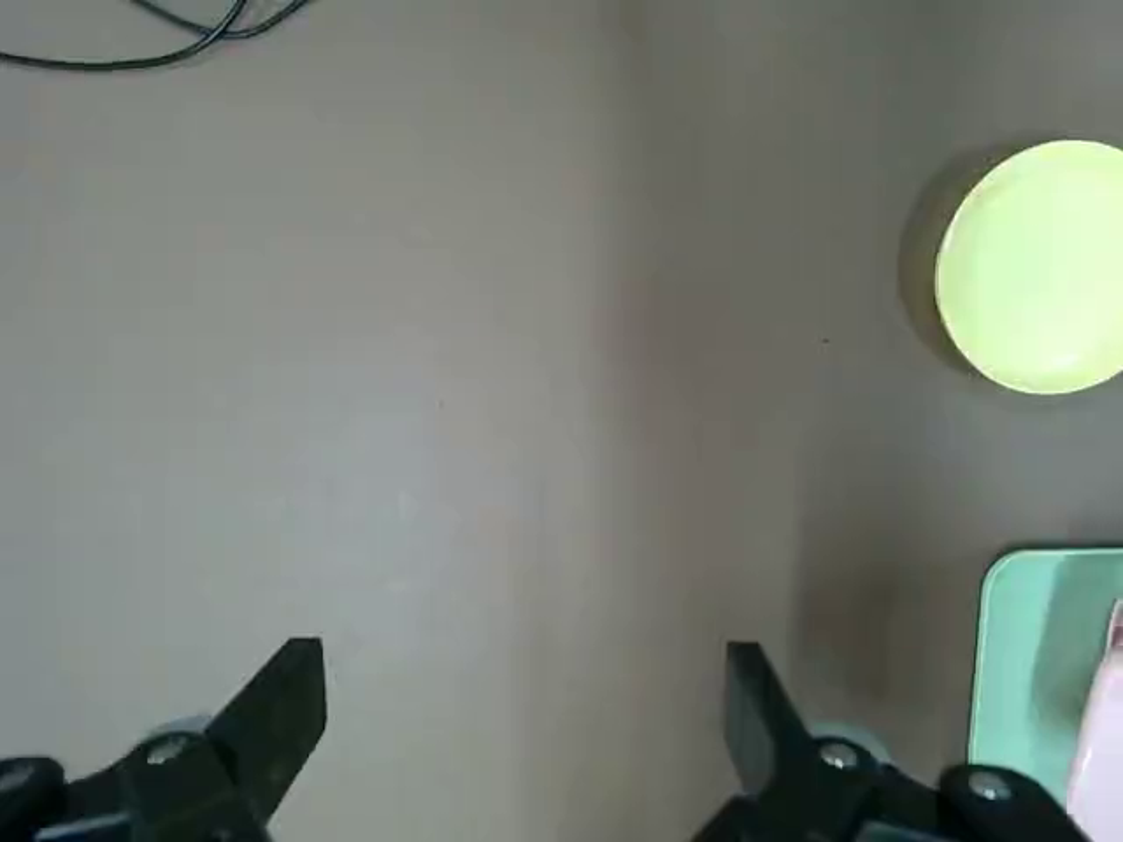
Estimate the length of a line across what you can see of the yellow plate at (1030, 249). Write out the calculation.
Actual size ≈ 17.9 cm
Edges: (1029, 149), (1029, 392)
Size in the image = 392 - 149 = 243 px
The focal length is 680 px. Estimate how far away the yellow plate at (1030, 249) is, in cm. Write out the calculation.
Depth = focal length * actual size / size in the image = 680 * 17.9 / 243 = 50.1 cm
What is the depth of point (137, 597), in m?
0.544
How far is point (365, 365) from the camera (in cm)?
52.3
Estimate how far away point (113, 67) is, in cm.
48.8
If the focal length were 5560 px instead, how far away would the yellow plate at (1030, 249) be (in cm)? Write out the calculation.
Depth = focal length * actual size / size in the image = 5560 * 17.9 / 243 = 409.6 cm
